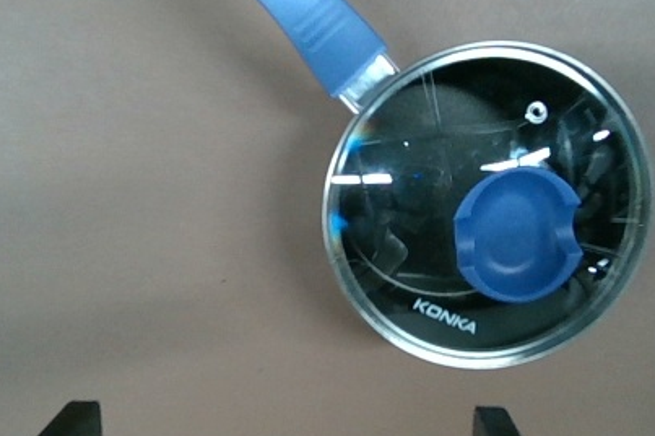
Prompt: If a pan meant to centre the blue knob went the wrong way, which edge of the view would the blue knob drift toward, right or left?
Response: Right.

Prompt: If someone looks at this photo as it is, which side, left or right, should they search for the blue knob?
Response: Right.

Prompt: With a single light equally far from each, which of the blue knob or the lid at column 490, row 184 would shade a bigger patch of the surface behind it?
Response: The lid.

Prompt: For a person standing where the camera is and facing the same way, which hand, left or right, is nearer to the lid?
Response: Right.

Prompt: Which would leave more of the scene visible when the robot holds it up to its camera, the lid or the blue knob?
Response: The blue knob.

